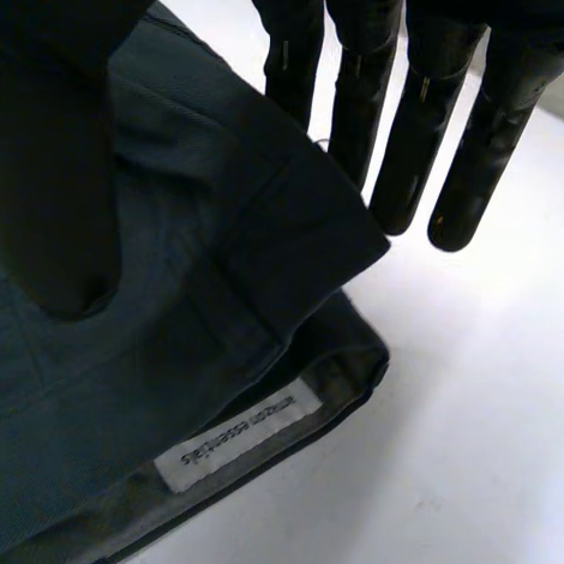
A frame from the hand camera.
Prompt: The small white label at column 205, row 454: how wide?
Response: Looks like 1.5 cm.

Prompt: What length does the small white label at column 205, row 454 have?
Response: Around 7.3 cm long.

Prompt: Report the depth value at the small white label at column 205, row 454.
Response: It's roughly 18.9 cm from the lens.

